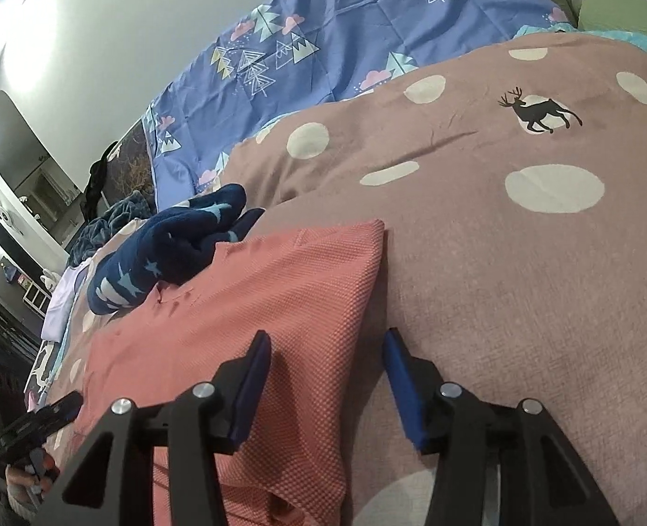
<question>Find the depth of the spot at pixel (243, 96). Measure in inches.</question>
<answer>about 30.1 in</answer>
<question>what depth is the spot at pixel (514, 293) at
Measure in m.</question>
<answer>about 0.095 m</answer>
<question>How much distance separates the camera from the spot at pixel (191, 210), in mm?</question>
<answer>about 350 mm</answer>
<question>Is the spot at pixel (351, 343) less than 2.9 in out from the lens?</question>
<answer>no</answer>
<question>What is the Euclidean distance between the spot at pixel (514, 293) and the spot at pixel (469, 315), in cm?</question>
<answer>about 2.1 cm</answer>
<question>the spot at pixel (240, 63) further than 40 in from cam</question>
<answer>no</answer>
